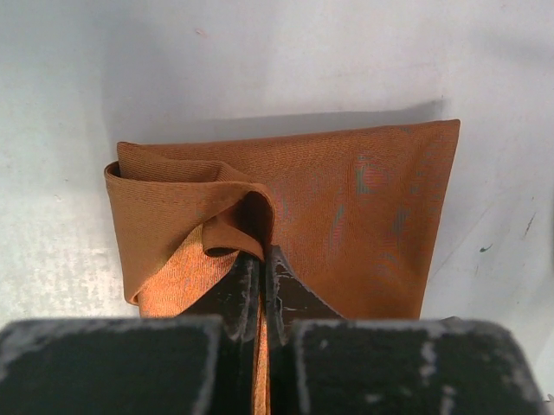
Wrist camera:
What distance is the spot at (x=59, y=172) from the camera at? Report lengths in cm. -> 14
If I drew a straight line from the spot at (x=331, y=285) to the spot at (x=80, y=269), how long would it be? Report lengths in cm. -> 13
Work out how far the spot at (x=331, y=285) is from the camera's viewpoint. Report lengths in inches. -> 8
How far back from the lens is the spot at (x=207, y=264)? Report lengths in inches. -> 5
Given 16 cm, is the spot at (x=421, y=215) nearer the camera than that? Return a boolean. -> false
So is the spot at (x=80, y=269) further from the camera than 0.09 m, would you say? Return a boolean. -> true
